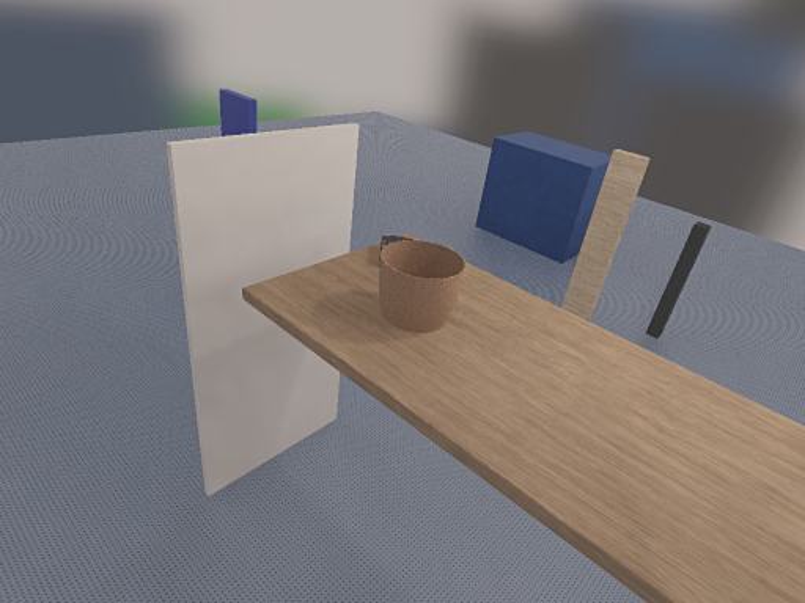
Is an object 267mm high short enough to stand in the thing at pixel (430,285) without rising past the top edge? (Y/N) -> N
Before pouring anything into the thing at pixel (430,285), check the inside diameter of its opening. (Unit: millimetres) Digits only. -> 159
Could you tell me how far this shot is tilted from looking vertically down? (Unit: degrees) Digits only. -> 59
